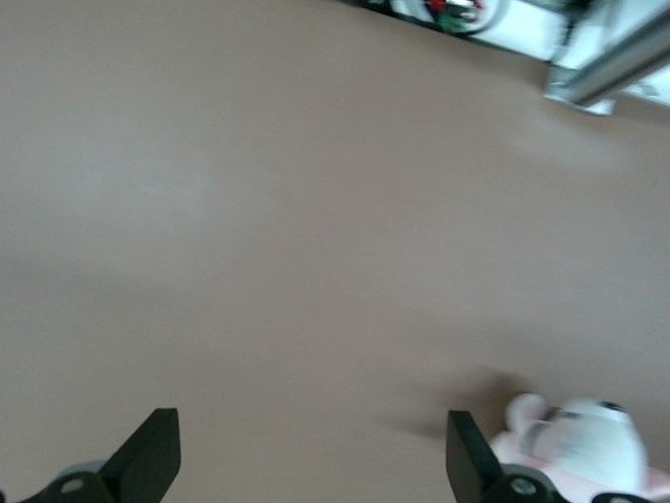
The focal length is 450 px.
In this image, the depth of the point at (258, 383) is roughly 55.9 cm.
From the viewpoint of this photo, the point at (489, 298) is 57.0 cm away.
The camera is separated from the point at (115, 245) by 55.5 cm.
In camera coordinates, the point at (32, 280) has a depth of 55.1 cm.
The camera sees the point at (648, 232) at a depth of 57.8 cm.
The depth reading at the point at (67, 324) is 55.2 cm.
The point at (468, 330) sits 56.9 cm from the camera.
